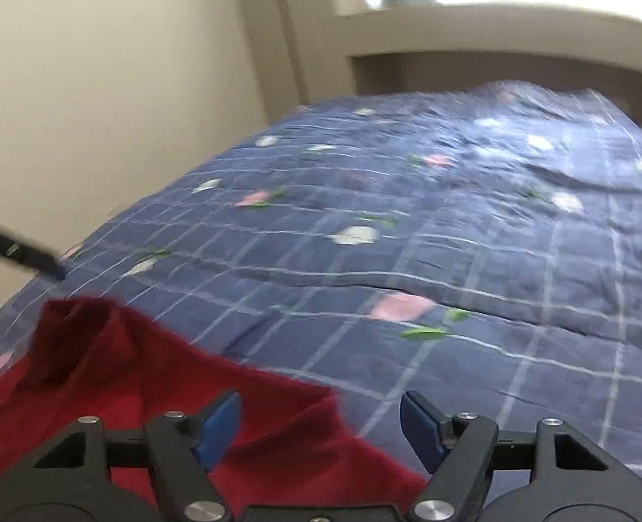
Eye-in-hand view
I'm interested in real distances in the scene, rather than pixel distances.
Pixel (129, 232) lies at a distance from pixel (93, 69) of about 1085 mm.
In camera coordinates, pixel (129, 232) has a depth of 615 mm.
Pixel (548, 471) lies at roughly 60 mm from the camera.
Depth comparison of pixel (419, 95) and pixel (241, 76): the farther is pixel (241, 76).
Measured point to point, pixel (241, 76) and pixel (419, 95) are 1133 mm apart.
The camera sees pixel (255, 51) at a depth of 1836 mm.
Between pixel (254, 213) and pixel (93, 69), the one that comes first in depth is pixel (254, 213).
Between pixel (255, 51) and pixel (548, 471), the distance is 2152 mm.
